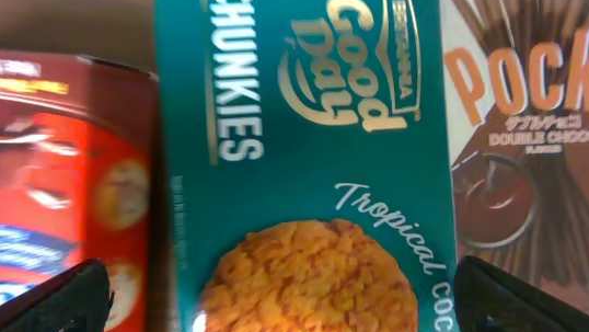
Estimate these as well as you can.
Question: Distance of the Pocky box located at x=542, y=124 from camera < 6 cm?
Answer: No

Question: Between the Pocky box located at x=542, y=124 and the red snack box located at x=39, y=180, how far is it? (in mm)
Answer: Around 154 mm.

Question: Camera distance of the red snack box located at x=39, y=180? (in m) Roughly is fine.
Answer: I'd estimate 0.09 m.

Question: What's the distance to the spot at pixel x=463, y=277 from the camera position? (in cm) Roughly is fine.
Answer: Approximately 9 cm.

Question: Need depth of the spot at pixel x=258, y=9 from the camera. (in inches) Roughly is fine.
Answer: 3 in or so.

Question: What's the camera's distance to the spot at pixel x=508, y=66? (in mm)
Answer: I'd say 120 mm.

